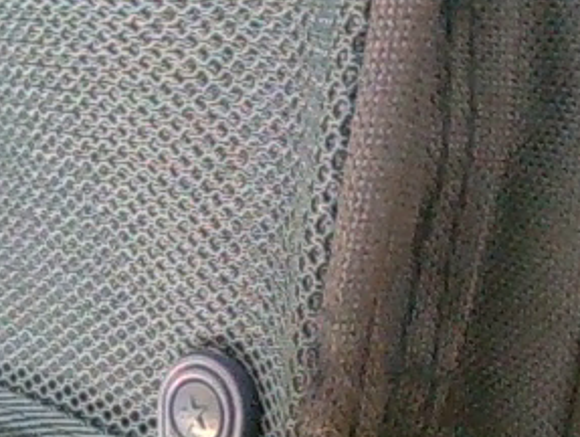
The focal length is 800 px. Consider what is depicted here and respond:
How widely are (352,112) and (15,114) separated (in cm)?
6.1

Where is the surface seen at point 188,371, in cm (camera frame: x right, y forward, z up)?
(-1.2, 9.8, -1.9)

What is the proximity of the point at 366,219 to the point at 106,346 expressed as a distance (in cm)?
5.3

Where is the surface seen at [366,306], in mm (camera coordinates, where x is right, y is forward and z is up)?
(7, 74, -8)

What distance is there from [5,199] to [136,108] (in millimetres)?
31

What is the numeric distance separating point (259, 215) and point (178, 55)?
0.86 inches

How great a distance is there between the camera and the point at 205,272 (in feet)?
0.324

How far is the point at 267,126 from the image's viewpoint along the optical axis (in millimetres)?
91

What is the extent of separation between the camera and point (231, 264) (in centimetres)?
9.6

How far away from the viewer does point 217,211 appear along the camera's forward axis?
97 millimetres

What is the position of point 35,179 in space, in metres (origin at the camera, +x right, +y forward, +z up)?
(-0.036, 0.114, 0.006)

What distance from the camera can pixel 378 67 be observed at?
0.071m

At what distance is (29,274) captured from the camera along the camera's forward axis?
4.65 inches

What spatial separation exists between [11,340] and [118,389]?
2.3cm

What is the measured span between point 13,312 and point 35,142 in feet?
0.089

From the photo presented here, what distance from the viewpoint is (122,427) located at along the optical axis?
0.361ft

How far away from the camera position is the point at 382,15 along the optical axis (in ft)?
0.231

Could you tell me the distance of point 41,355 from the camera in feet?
0.391
